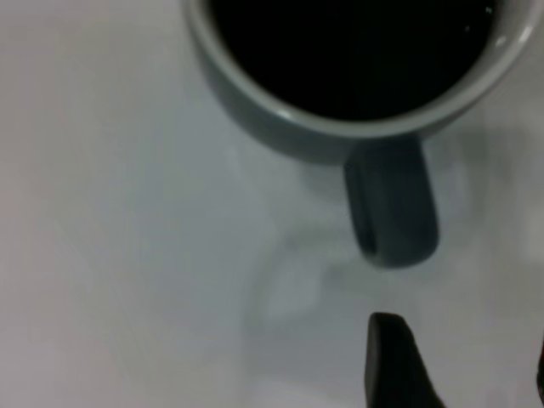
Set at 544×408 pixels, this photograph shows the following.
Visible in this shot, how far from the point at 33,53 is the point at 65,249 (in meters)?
0.079

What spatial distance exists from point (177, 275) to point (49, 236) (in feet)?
0.177

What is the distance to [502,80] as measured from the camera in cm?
20.2

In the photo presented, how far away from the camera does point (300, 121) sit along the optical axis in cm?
12.1

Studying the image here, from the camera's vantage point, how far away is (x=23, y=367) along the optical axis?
217mm

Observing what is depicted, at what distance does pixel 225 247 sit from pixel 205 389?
60 mm

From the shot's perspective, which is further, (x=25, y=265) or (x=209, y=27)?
(x=25, y=265)

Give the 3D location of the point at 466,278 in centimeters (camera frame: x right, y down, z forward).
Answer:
(8.0, 2.8, 20.9)

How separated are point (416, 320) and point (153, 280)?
10.9cm

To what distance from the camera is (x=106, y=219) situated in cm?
21.1

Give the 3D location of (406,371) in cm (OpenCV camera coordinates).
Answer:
(2.6, 3.0, 9.6)

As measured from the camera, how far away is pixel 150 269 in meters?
0.212

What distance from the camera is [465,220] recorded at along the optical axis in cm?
20.7

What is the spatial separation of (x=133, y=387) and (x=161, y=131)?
10.6 cm

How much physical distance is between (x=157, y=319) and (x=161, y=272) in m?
0.020

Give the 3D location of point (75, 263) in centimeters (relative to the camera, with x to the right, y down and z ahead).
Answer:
(-7.8, 2.2, 21.3)

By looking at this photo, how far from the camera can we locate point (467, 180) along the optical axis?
20.6cm

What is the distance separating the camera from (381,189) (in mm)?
149

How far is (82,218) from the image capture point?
0.692ft

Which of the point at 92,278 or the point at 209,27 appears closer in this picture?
the point at 209,27
